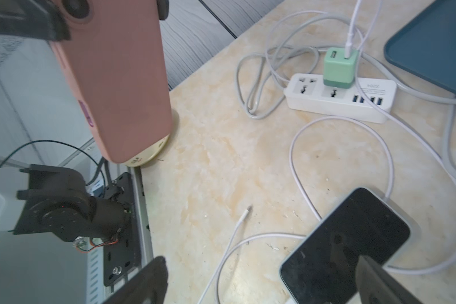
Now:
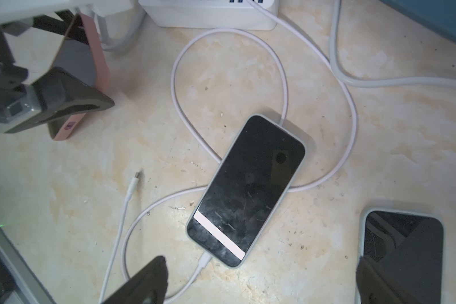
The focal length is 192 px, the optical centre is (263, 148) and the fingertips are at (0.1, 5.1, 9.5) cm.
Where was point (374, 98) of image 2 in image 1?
out of view
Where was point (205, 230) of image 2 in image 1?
[296, 277]
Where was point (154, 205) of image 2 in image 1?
[254, 238]
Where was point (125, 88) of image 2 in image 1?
[256, 143]
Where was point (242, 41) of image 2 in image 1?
[354, 128]
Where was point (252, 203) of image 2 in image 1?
[346, 266]
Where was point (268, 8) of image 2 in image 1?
[385, 109]
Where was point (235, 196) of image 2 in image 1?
[330, 254]
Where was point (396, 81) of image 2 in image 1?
out of view
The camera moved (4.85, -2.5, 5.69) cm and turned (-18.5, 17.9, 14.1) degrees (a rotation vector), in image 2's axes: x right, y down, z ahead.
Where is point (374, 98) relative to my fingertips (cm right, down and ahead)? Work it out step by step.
Match in image 1: out of view, so can't triangulate
Estimated depth ≈ 20.5 cm
Right of the camera ≈ 11.9 cm
Down from the camera ≈ -5.1 cm
From the fingertips = (right, down, depth) - fingertips = (11.9, -5.1, 20.5) - (0.1, 5.1, 9.5) = (11.8, -10.2, 11.0) cm
Between the fingers? no
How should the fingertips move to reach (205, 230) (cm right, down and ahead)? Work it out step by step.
Match in image 1: (296, 277)
Lens distortion: small
Without the rotation = (296, 277) rotated by (18.5, -17.9, -14.1) degrees = (254, 196)
Disparity in x = 254 - 205 = 49 px
Pixels from centre = 254 - 263 = -9 px
Depth = (focal length · move right - pixels from centre · move ahead) / disparity = (192 · 4.85 - (-9) · 5.69) / 49 = (931.2 - (-51.21)) / 49 = 982.41 / 49 = 20.0 cm
Right of the camera ≈ -6.0 cm
Down from the camera ≈ 7.9 cm
From the fingertips = (right, down, depth) - fingertips = (-6.0, 7.9, 20.0) - (0.1, 5.1, 9.5) = (-6.1, 2.8, 10.5) cm
Between the fingers? no
